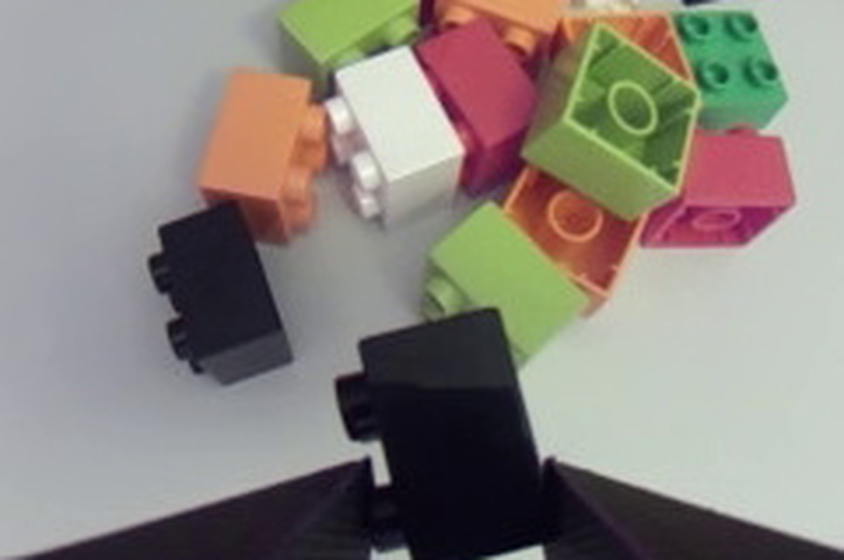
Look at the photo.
What's the black brick's width in mm? Roughly is fine. Leave out the unit. Answer: 18
From end to end, how long is the black brick in mm? Roughly is fine. Leave out the unit. Answer: 30
